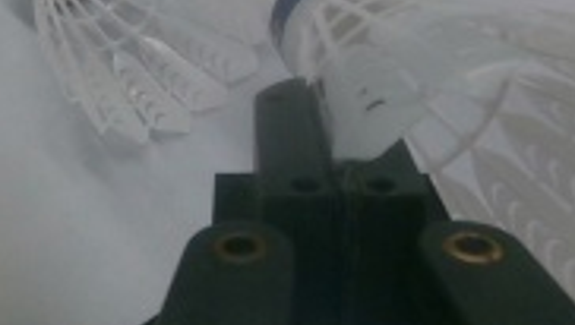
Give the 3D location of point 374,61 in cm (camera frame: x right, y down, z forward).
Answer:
(1.4, -1.7, 11.4)

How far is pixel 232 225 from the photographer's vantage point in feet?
0.257

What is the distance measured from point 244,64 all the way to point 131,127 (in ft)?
0.112

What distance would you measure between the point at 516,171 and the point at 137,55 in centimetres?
10.0

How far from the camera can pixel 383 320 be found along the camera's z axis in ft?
0.272

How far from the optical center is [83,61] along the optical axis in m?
0.171

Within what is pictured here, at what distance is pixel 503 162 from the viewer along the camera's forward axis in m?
0.128

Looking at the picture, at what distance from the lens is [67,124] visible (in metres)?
0.171

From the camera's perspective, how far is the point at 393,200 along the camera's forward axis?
0.262ft

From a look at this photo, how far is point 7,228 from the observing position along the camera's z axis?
0.508 ft

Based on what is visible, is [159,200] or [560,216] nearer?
[560,216]

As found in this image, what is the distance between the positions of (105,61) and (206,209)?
5.1cm

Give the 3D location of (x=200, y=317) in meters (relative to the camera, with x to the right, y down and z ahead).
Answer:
(-0.008, 0.014, 0.064)

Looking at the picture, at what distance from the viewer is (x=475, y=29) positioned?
0.126m

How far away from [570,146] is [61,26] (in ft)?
0.400

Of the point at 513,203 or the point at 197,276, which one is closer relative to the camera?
the point at 197,276

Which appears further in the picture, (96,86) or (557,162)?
(96,86)
